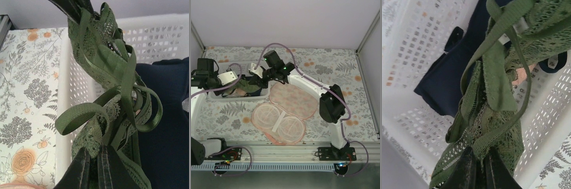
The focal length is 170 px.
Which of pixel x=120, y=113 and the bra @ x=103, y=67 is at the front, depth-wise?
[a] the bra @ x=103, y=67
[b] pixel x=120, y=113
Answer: b
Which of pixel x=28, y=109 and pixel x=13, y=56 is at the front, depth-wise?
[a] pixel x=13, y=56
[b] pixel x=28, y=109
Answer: b
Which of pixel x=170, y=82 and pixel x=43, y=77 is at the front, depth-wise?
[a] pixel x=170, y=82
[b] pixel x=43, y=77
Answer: a
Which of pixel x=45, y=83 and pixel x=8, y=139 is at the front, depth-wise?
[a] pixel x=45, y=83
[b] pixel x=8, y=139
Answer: b
